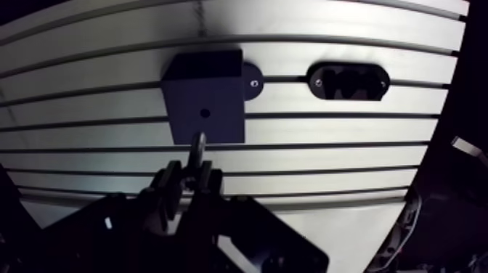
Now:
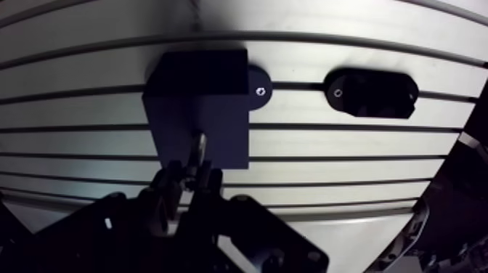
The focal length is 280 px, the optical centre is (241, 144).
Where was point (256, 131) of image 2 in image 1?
[251, 120]
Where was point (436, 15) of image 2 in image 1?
[397, 12]
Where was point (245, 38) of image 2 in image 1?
[241, 40]
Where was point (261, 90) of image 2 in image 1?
[255, 82]
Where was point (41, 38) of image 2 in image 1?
[72, 42]
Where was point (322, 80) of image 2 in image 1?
[304, 73]
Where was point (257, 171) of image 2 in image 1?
[255, 159]
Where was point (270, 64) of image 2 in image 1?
[261, 61]
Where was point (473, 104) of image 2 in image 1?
[446, 91]
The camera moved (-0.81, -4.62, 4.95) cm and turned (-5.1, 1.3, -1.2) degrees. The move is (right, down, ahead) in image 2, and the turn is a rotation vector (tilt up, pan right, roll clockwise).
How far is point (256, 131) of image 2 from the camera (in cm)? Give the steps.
Match in image 1: (251, 120)
Lens distortion: small
Without the rotation = (251, 120) rotated by (5.1, -1.3, 1.2) degrees = (245, 95)
Parallax in y = 95 - 131 = -36 px
Pixels from centre = 95 - 144 = -49 px
Depth = (focal length * move down - pixels from centre * move ahead) / parallax = (280 * (-4.62) - (-49) * 4.95) / (-36) = (-1293.6 - (-242.55)) / (-36) = -1051.05 / (-36) = 29.2 cm
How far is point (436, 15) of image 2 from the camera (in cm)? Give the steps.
Match in image 1: (397, 12)
Lens distortion: too large to triangulate
Depth by eye ≈ 19.2 cm
